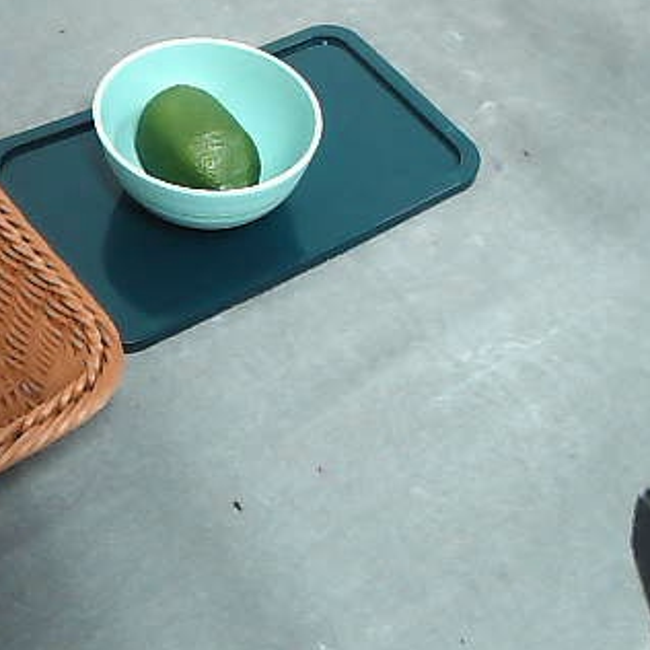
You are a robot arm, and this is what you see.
the avocado seen at (200, 138) real width:
0.07 m.
gripper opening for the teal bowl seen at (282, 110):
0.12 m.
distance from camera to the teal bowl seen at (282, 110):
0.52 m.
depth of the dark tray seen at (393, 153):
0.57 m.
